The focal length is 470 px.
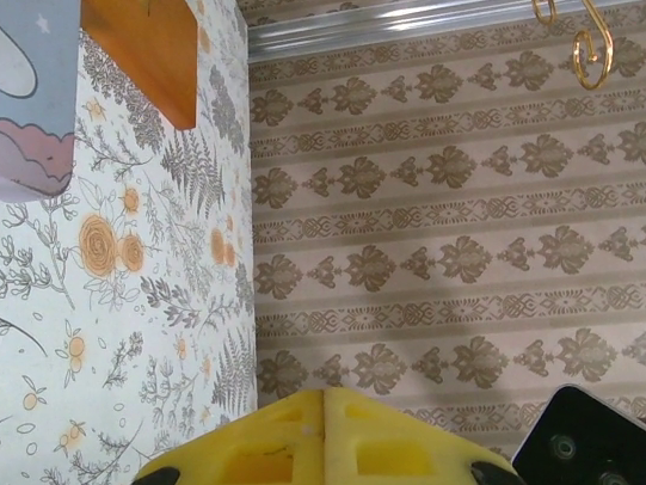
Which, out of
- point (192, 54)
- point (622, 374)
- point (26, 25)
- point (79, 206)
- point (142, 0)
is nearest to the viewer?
point (26, 25)

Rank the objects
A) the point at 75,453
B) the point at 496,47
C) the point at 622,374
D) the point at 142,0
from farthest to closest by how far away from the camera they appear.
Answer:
the point at 496,47 → the point at 622,374 → the point at 142,0 → the point at 75,453

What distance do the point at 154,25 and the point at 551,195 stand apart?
55.7 centimetres

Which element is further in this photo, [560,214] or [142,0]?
[560,214]

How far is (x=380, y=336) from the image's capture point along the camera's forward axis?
0.650m

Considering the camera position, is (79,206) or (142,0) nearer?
(79,206)

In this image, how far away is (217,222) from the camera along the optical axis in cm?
51.6

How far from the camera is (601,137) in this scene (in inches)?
26.47

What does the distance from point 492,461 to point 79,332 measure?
263mm

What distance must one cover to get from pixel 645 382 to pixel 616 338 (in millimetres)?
61

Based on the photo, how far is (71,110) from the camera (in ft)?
0.535

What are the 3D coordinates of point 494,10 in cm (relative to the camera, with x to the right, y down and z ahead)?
(26.8, -36.3, 72.4)

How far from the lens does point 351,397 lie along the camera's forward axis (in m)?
0.086

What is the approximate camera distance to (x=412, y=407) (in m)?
0.622

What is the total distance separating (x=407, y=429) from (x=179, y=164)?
1.317ft

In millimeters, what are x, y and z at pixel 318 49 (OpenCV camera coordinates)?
(-8, -321, 772)

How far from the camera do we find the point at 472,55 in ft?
2.400

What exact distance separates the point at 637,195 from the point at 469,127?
0.811 ft

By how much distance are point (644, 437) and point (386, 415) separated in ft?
0.373

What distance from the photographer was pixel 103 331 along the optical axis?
290mm

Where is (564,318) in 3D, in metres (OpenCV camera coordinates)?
(0.322, 0.101, 0.622)

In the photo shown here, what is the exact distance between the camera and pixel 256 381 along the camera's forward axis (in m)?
0.658

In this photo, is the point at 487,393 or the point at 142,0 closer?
the point at 142,0
